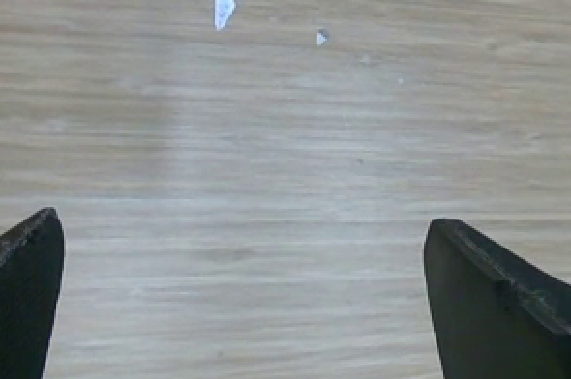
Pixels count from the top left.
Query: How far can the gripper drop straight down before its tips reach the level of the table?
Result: Approximately 18.4 cm.
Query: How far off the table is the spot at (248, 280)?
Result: Approximately 0.0 cm.
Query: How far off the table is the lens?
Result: Approximately 32.5 cm.
